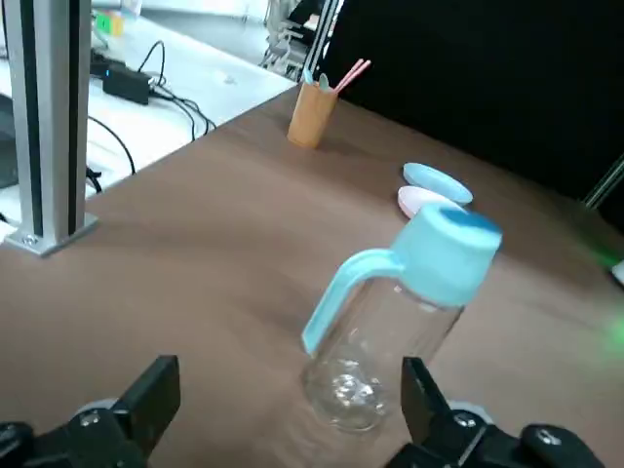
Determine how far the end effector tips are from the jar at <375, 366>. (in millimetres) Leave out the unit.
Answer: 162
